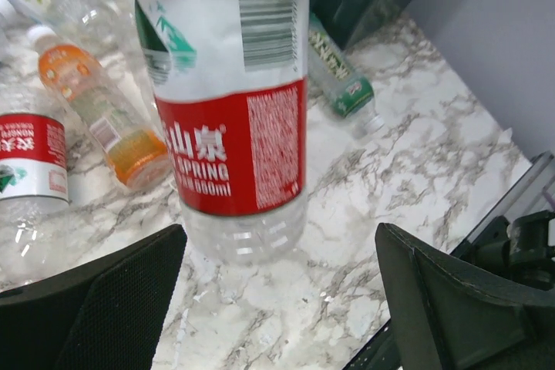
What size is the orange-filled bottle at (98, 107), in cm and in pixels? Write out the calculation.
Physical span ≈ 22.9 cm
Endpoints: (35, 26), (157, 182)
Apparent span = √((157 - 35)² + (182 - 26)²) = 198 px
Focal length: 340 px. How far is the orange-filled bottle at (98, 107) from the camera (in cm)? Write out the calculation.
Distance = focal length · physical span / apparent span = 340 · 22.9 / 198 = 39.3 cm
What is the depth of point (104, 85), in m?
0.377
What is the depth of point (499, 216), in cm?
56.5
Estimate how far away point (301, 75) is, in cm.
12.9
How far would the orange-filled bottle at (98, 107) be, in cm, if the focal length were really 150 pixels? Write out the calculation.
Distance = focal length · physical span / apparent span = 150 · 22.9 / 198 = 17.3 cm
